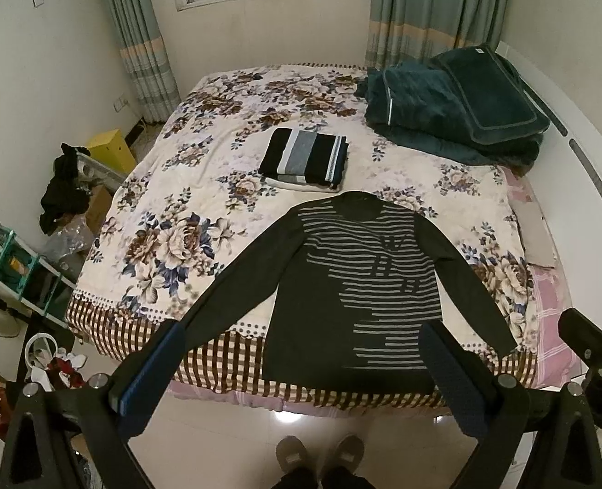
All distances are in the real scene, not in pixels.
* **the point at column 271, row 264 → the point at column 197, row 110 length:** 102 cm.
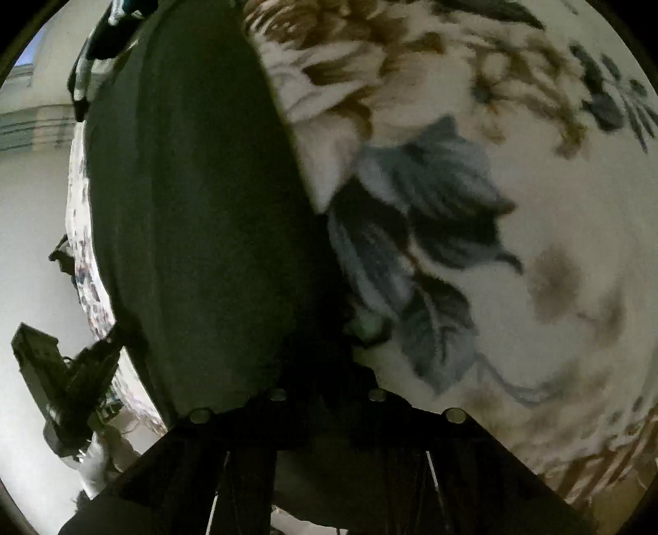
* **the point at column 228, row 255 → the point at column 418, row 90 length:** 12 cm.
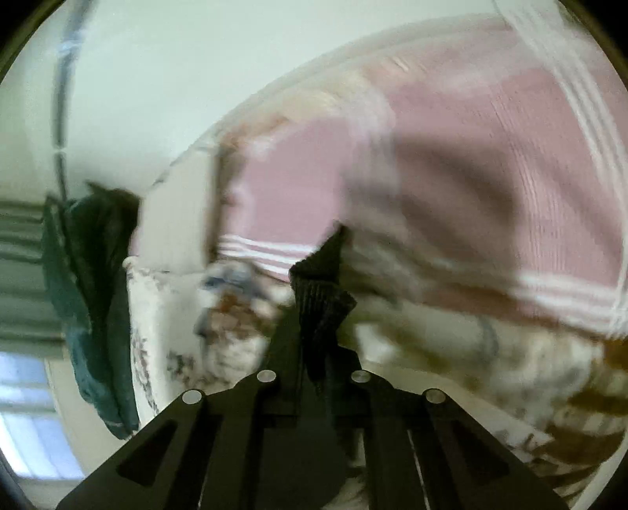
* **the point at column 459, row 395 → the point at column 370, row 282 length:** 9 cm.
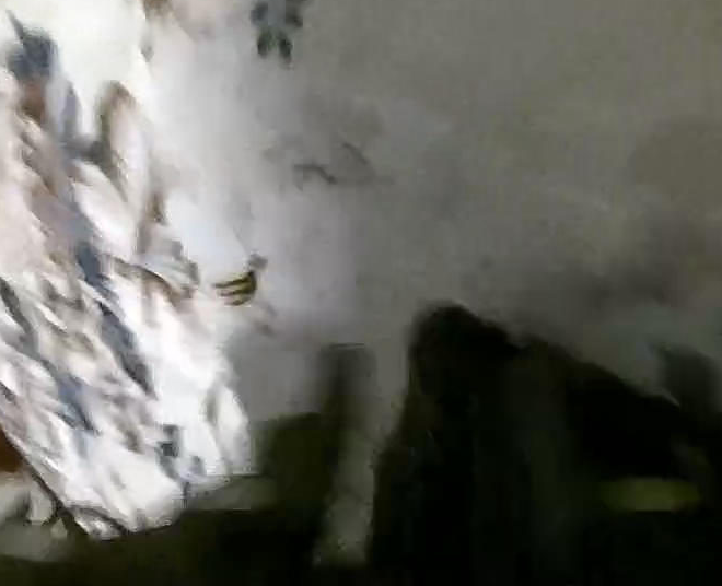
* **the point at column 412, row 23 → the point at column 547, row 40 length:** 4 cm.
